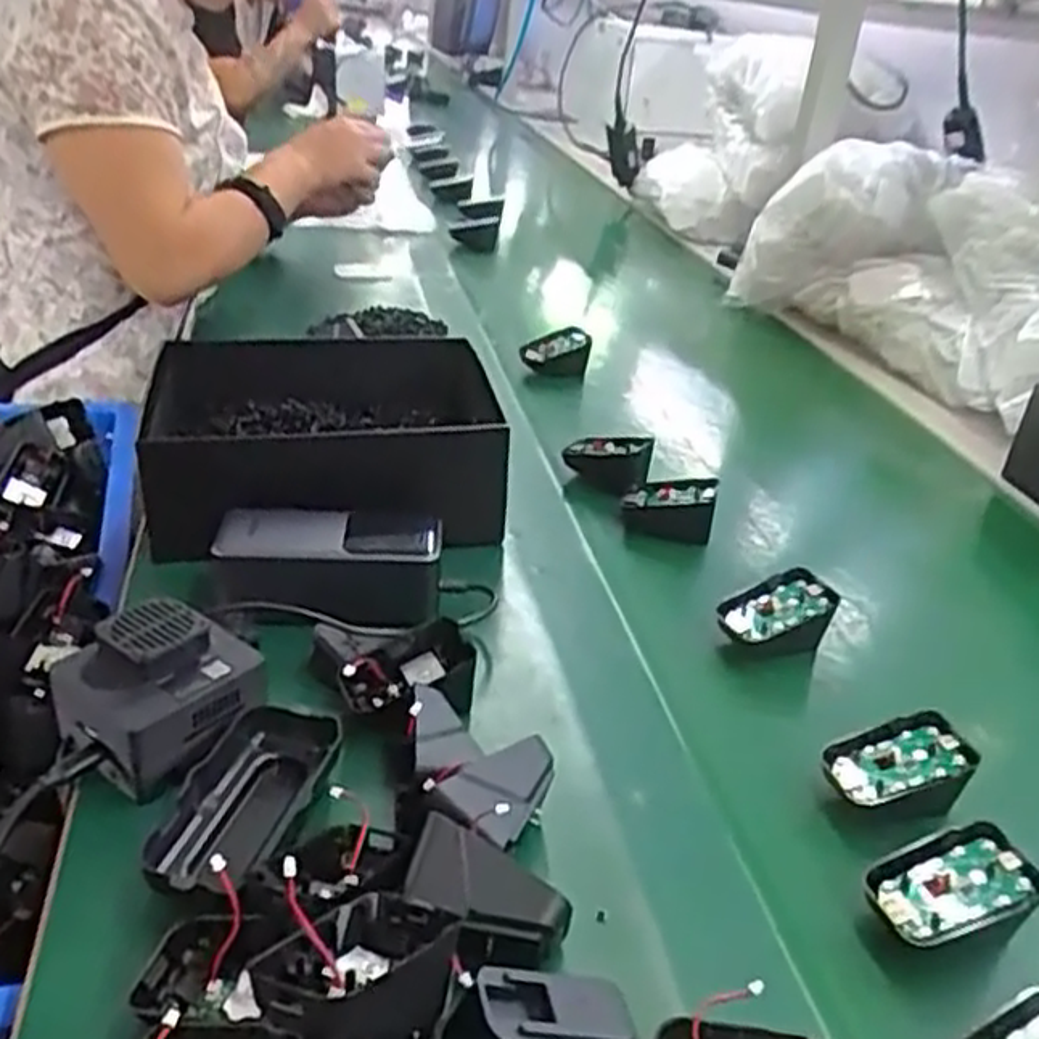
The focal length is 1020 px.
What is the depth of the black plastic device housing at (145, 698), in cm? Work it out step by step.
Endpoints: (62, 746), (211, 620)
True size ~ 9.4 cm
Size in the image = sqrt((211 - 62)**2 + (746 - 620)**2) = 195 px
Depth = focal length * true size / size in the image = 1020 * 9.4 / 195 = 49.2 cm
